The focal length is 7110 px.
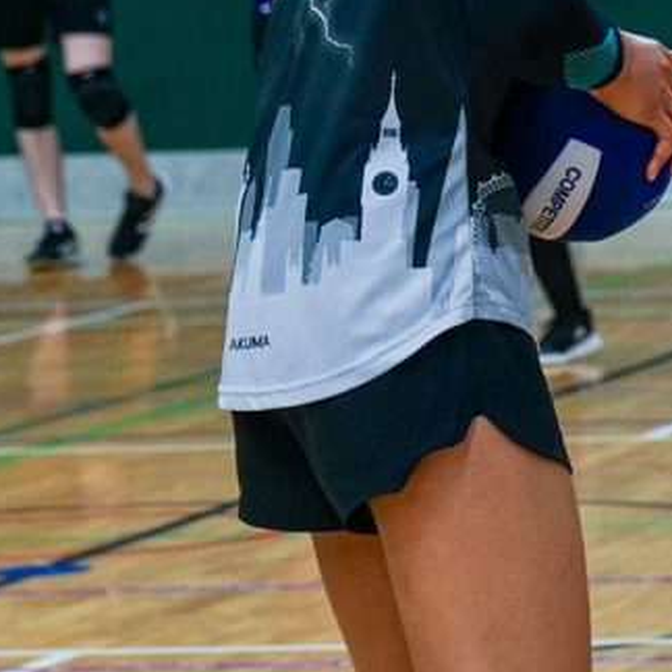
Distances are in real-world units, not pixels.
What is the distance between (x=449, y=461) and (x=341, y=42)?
38 cm

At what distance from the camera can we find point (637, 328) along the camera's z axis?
21657 millimetres

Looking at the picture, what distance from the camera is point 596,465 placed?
16.4m

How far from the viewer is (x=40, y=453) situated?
17557 millimetres

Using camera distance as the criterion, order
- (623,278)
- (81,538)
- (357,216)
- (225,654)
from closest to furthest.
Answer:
(357,216) → (225,654) → (81,538) → (623,278)

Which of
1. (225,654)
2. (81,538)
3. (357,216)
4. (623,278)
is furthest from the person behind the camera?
(623,278)

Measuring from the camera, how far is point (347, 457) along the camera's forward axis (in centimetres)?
596

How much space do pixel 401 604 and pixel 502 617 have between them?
0.43ft

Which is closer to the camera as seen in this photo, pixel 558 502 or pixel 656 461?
pixel 558 502

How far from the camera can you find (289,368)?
19.9 feet

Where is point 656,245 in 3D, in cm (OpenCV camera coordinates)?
(120, -34, 2662)

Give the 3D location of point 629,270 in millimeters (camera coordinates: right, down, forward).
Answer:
(1031, -229, 24974)

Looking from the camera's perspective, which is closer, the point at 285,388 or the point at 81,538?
the point at 285,388

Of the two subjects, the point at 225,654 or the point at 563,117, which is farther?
the point at 225,654

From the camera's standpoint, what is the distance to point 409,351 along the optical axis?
5948 millimetres

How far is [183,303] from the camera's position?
2388 centimetres

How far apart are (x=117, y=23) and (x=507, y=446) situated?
2541 cm

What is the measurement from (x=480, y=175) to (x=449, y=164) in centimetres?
6

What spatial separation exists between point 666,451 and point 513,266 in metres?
10.7

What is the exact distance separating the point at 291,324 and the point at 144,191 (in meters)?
20.6

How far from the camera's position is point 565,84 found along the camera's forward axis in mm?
5844

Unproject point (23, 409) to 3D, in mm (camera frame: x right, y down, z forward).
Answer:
(-840, 198, 19164)

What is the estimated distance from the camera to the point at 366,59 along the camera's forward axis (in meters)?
5.99
